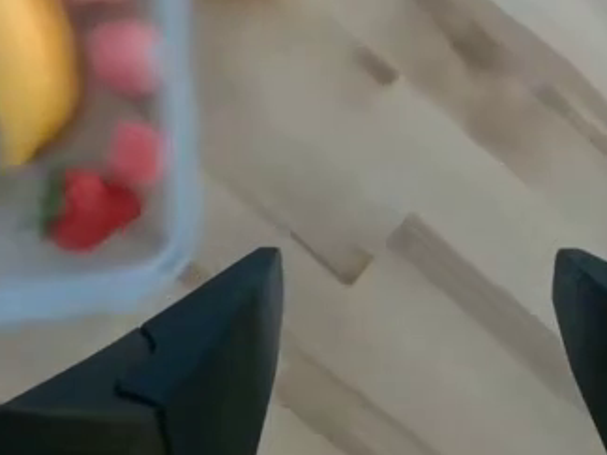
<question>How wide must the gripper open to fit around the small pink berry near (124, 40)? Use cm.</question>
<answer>around 2.7 cm</answer>
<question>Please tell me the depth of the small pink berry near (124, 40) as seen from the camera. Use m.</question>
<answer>around 0.258 m</answer>
